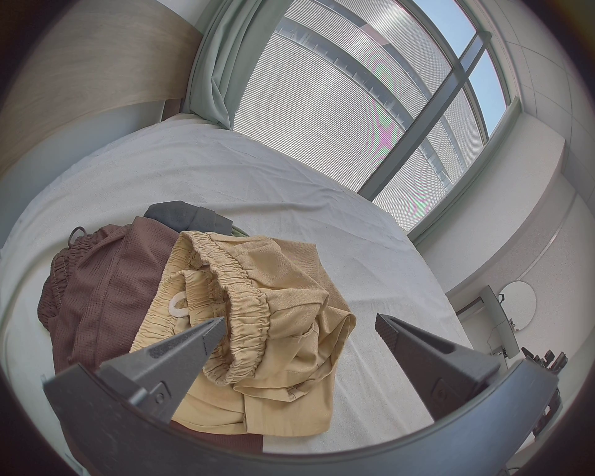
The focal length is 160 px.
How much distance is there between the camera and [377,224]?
37.54 inches

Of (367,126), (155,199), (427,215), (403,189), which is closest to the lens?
(155,199)

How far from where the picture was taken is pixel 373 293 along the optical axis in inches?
16.70

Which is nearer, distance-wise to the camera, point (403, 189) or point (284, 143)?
point (284, 143)

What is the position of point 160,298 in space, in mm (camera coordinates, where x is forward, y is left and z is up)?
(122, 134, -59)

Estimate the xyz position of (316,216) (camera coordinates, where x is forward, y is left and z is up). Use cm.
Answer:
(55.9, -6.9, 7.8)

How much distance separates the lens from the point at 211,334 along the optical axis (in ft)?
0.244

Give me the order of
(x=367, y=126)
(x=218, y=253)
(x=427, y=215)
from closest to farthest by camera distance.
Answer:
(x=218, y=253) < (x=367, y=126) < (x=427, y=215)

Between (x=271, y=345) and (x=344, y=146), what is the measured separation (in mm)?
1350

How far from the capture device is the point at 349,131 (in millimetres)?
1036

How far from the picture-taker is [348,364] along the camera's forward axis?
0.242 meters

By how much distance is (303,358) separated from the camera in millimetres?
176

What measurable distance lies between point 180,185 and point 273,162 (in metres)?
0.523

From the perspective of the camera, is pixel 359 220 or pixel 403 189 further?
pixel 403 189

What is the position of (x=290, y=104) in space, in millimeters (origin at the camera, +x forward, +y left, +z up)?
(837, 40, 850)

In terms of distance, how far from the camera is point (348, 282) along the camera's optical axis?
0.400 m

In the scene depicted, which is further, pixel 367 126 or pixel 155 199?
pixel 367 126

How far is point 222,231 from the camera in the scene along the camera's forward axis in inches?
9.87

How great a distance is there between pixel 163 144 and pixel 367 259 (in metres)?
0.795

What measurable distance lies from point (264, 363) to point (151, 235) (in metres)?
0.197

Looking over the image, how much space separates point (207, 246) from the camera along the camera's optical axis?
16.3 centimetres

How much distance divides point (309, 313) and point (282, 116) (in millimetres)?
1145

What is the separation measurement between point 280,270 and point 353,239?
0.488m
